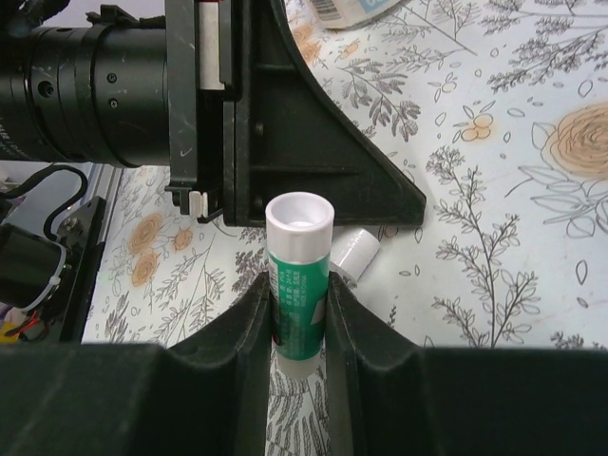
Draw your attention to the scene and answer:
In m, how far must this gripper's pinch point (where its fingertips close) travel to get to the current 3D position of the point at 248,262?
0.080

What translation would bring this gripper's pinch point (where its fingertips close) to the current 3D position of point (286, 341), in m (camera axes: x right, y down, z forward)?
(-0.005, 0.018, -0.021)

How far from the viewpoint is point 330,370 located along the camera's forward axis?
0.123m

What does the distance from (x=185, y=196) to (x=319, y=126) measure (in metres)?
0.062

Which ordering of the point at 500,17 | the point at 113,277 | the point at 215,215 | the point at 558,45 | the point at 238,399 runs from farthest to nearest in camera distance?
1. the point at 113,277
2. the point at 500,17
3. the point at 558,45
4. the point at 215,215
5. the point at 238,399

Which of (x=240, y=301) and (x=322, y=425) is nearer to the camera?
(x=240, y=301)

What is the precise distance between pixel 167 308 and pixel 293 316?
15.1 centimetres

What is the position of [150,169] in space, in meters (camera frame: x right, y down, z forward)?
(-0.153, -0.062, 0.371)

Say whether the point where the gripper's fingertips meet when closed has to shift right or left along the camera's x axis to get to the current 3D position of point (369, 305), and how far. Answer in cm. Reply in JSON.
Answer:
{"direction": "right", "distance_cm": 3.0}

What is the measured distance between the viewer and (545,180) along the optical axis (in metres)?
0.152

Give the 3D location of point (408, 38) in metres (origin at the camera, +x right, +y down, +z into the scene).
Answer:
(0.071, -0.132, 0.253)

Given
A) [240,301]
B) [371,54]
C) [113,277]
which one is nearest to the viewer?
[240,301]

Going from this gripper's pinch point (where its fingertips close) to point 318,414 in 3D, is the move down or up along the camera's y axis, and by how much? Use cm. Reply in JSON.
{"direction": "down", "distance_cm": 5.6}

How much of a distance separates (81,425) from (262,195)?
0.134m

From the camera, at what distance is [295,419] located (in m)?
0.157

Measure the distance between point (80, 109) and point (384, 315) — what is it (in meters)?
0.146

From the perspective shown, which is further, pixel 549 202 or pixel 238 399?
pixel 549 202

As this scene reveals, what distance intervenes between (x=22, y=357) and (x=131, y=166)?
0.150 metres

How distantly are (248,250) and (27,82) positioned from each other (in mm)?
132

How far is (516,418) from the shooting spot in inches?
1.17

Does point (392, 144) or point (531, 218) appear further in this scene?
point (392, 144)

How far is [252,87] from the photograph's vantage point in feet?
0.457

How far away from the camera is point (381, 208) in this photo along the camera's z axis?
16.3 cm

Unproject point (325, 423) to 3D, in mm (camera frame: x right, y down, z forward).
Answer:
(8, 77, 150)

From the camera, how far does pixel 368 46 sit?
0.275 m

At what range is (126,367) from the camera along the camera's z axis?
32 mm

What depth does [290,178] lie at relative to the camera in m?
0.159
